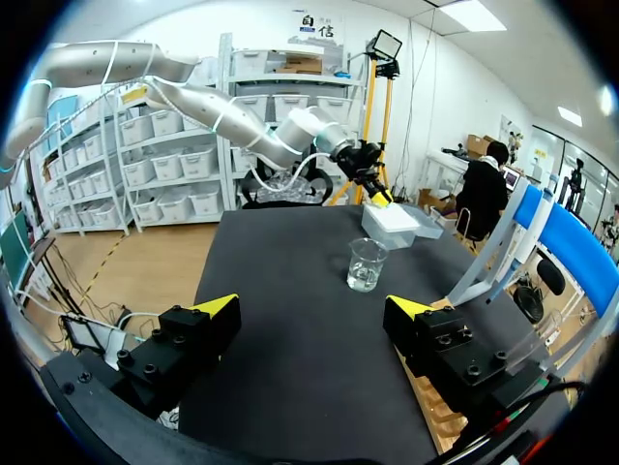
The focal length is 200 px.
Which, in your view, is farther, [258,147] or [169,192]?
[169,192]

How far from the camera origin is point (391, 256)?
1.477ft

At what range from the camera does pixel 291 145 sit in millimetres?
514

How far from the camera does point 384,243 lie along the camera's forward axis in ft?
1.510

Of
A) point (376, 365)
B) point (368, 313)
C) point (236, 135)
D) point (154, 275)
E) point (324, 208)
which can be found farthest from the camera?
point (154, 275)

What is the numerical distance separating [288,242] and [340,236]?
131 millimetres

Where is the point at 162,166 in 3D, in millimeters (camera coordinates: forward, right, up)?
(1392, -1346, 534)

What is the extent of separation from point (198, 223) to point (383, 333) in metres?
2.086

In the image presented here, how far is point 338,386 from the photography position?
209 millimetres

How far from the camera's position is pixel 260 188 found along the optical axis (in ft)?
4.682

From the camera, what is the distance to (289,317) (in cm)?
30.7

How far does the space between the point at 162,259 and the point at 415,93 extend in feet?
10.688

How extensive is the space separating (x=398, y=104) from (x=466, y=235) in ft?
5.466

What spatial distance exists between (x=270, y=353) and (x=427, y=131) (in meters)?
2.888

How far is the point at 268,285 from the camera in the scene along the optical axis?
0.364 metres

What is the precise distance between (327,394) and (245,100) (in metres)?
1.711

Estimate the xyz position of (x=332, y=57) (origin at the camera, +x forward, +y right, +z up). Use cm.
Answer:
(160.0, 19.7, 176.8)

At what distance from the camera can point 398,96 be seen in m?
1.907

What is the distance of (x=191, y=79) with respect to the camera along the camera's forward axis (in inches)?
44.56

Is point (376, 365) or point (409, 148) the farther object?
point (409, 148)

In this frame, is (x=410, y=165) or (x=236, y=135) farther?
(x=410, y=165)

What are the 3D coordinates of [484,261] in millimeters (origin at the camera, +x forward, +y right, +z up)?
(261, 298, -61)

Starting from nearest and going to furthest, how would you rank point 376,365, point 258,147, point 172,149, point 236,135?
point 376,365 → point 236,135 → point 258,147 → point 172,149
